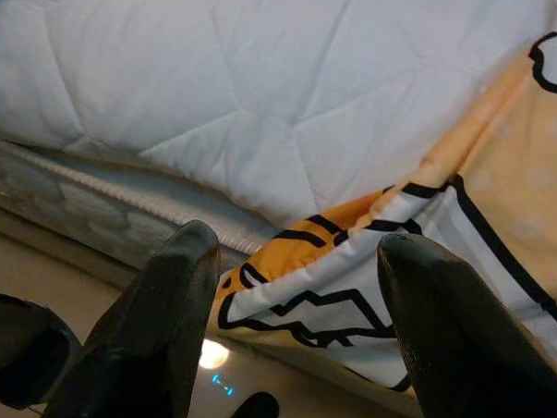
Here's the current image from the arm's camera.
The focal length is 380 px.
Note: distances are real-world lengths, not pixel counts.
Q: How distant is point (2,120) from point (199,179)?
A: It comes to 16.3 cm.
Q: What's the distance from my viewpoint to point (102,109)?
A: Somewhere near 25.4 cm.
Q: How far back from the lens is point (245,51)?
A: Depth: 24.4 cm.
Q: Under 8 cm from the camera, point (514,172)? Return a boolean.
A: false
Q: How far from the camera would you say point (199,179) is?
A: It's roughly 26.0 cm from the lens.
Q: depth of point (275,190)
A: Roughly 24.2 cm from the viewpoint.
